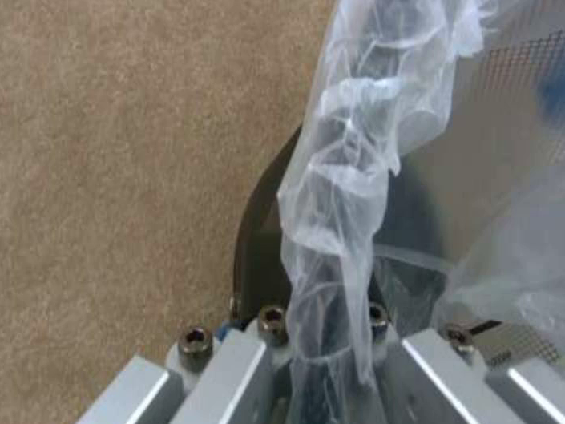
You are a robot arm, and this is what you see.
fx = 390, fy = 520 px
**Question:** which of the point at (520, 208) and the point at (238, 151) does the camera see from farther away
**Answer:** The point at (238, 151).

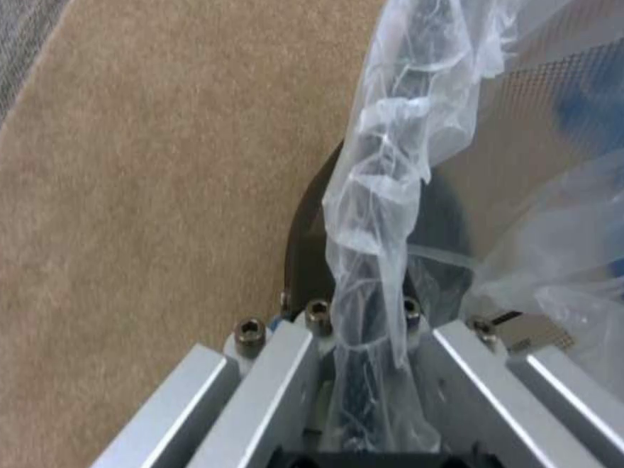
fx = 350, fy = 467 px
**Question:** which of the point at (314, 157) and the point at (169, 403) does the camera see from farther away
**Answer:** The point at (314, 157).

